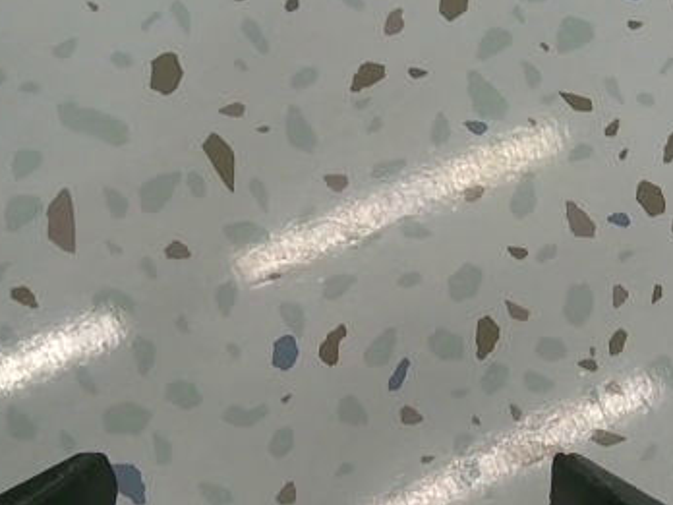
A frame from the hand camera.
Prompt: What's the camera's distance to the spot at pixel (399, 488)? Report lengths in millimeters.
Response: Approx. 340 millimeters.

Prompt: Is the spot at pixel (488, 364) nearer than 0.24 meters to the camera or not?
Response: No.

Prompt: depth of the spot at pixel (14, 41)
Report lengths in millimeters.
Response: Approx. 343 millimeters.

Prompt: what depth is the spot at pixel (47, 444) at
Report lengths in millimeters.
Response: Approx. 322 millimeters.

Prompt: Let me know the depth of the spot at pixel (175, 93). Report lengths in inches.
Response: Approx. 13.8 inches.

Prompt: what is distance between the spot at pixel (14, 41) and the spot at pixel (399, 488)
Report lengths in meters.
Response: Approx. 0.261 meters.

